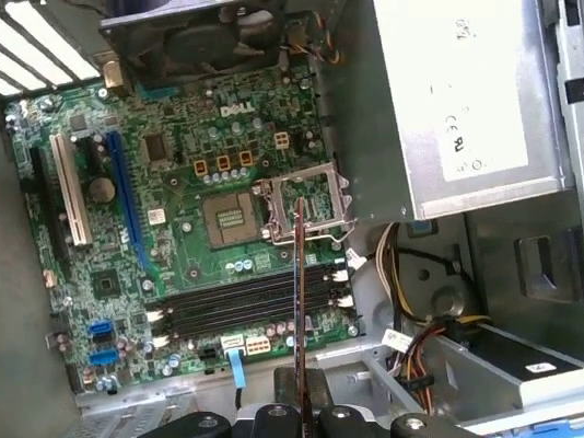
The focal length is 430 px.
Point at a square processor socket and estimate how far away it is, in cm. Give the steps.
Pixel: (230, 216)
Opposite edges: (226, 195), (235, 243)
Apparent size = √((235 - 226)² + (243 - 195)²) = 49 px
True size ≈ 3.9 cm
Distance from the camera = focal length × true size / apparent size = 430 × 3.9 / 49 = 34.2 cm
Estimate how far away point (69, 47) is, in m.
0.28
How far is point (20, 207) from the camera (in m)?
0.34
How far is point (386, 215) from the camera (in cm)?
25.6
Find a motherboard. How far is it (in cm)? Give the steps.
Pixel: (162, 194)
Opposite edges: (37, 251), (344, 192)
Apparent size = √((344 - 37)² + (251 - 192)²) = 313 px
True size ≈ 25.0 cm
Distance from the camera = focal length × true size / apparent size = 430 × 25.0 / 313 = 34.3 cm
